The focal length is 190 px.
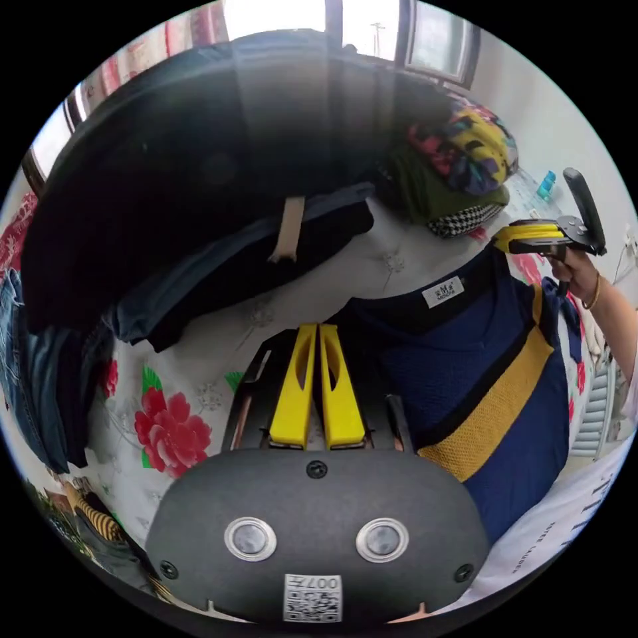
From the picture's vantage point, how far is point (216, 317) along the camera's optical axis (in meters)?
0.250

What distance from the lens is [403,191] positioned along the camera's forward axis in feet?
0.794

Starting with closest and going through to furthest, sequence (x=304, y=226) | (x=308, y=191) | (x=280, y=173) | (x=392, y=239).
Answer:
(x=280, y=173) < (x=308, y=191) < (x=304, y=226) < (x=392, y=239)

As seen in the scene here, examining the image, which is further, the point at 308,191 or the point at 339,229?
the point at 339,229

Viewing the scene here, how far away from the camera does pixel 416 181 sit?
0.217 metres

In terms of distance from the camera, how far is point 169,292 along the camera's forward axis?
0.153 meters

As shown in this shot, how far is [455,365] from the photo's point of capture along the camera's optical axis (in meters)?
0.224

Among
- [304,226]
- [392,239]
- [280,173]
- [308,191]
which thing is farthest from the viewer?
[392,239]

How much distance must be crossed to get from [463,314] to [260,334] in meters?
0.311

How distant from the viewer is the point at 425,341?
23.8cm

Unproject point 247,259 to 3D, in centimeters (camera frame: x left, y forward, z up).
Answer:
(8.4, 19.6, 7.4)

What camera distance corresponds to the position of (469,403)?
0.672 feet

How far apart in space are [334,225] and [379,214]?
0.426ft

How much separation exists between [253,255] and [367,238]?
0.194 metres

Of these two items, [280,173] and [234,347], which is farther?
[234,347]

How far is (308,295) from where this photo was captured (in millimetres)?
260

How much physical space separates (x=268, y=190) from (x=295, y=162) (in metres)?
0.035

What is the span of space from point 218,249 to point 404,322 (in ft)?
0.810

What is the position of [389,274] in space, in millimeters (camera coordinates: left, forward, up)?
(-105, 272, 78)

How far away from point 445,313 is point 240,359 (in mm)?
307

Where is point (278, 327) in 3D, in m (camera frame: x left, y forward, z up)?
(0.058, 0.246, -0.005)

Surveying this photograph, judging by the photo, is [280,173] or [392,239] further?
[392,239]

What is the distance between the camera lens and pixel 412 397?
212 millimetres
